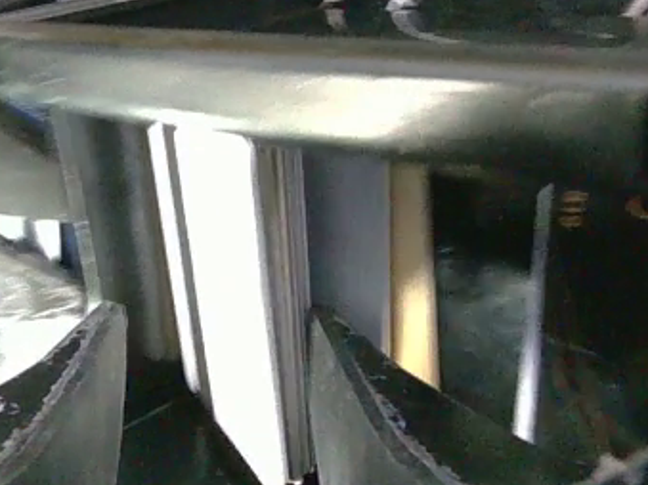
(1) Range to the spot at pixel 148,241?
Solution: Approx. 161 millimetres.
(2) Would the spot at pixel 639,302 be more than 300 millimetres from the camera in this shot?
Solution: No.
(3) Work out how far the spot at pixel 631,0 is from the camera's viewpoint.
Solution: Approx. 125 millimetres.
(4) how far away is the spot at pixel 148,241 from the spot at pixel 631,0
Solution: Approx. 102 millimetres.
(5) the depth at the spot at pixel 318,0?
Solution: Approx. 156 millimetres.
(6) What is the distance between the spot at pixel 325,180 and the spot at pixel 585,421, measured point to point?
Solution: Approx. 66 millimetres.
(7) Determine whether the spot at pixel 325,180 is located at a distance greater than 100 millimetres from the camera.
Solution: Yes.
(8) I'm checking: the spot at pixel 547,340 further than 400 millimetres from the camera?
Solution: No.
